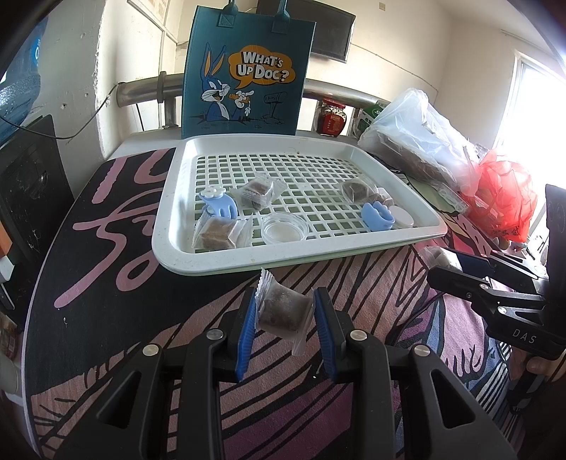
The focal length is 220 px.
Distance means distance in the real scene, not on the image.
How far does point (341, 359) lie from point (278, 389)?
0.216 ft

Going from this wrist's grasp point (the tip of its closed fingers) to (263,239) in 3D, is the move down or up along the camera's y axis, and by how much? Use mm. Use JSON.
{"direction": "up", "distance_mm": 33}

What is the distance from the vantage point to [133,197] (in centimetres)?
21.3

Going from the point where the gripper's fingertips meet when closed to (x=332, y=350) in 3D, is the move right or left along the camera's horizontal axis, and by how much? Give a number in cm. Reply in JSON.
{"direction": "right", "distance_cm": 1.8}

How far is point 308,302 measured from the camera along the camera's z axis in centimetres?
12.4

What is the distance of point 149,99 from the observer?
0.357m

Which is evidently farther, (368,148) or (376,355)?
(368,148)

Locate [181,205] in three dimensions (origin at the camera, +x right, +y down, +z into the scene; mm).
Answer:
(-94, -30, 182)

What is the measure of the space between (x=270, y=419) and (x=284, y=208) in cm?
18.6

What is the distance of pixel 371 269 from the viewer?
194mm

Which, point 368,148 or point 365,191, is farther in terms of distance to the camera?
point 368,148

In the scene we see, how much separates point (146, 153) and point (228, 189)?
7.60 inches

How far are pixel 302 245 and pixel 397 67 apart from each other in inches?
88.77

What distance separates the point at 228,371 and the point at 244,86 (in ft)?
1.541

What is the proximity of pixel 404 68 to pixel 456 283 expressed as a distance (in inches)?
91.09

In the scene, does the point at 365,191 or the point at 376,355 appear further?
the point at 365,191

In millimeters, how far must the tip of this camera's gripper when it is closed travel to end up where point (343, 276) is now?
74

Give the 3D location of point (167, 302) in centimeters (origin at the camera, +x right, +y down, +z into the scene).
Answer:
(-8.4, 4.7, 13.6)

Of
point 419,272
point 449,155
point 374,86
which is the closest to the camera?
point 419,272

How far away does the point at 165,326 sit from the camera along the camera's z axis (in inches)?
4.81

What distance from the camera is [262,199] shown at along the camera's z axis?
0.203 meters

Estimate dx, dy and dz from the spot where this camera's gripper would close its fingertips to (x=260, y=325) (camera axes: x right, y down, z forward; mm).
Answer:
(-14, 18, -9)

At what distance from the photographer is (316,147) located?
352 mm

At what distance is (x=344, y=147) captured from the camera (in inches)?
14.50

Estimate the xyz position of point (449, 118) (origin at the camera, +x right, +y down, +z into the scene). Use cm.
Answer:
(177.5, -127.5, 156.3)

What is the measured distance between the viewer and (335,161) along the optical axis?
355mm

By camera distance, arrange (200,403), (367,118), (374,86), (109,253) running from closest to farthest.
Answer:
(200,403)
(109,253)
(367,118)
(374,86)
